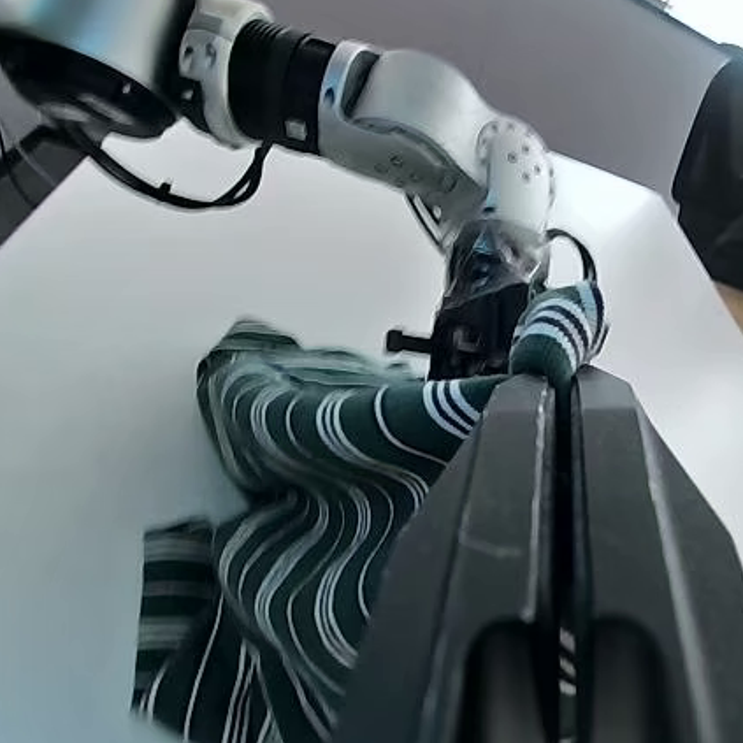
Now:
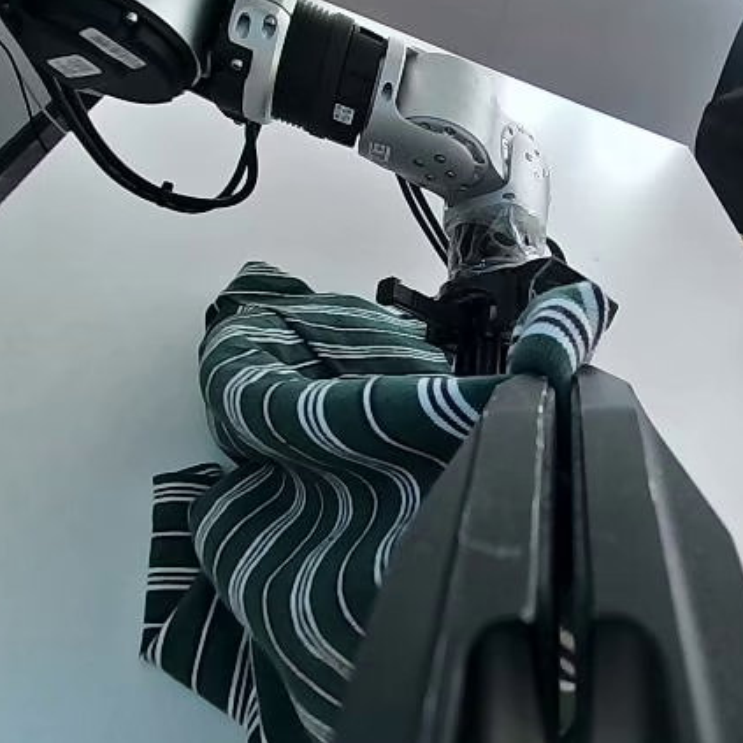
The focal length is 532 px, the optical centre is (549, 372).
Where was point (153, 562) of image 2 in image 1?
[146, 615]
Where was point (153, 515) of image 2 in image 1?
[146, 567]
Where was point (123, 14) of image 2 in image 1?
moved
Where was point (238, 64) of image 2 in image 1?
moved
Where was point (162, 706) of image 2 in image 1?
out of view
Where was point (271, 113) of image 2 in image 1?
moved
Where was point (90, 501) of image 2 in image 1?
[83, 553]
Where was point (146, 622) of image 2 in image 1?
[139, 675]
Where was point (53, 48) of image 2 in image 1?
moved
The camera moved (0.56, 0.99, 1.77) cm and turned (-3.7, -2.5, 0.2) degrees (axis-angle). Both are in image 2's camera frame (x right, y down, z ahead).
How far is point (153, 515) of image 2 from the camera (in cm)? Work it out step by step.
Same point in image 1: (146, 567)
Lens distortion: small
Corrected for the turn = (146, 567) rotated by (3.7, 2.5, -0.2) degrees = (190, 525)
Disparity in x = 190 - 153 = 37 px
Pixels from centre = 190 - 549 = -359 px
Depth = (focal length * move right - pixels from centre * move ahead) / disparity = (532 * 0.56 - (-359) * 1.77) / 37 = (297.92 - (-635.43)) / 37 = 933.35 / 37 = 25.2 cm
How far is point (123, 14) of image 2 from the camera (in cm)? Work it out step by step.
Same point in image 1: it moved, so can't triangulate
Depth: about 21.0 cm
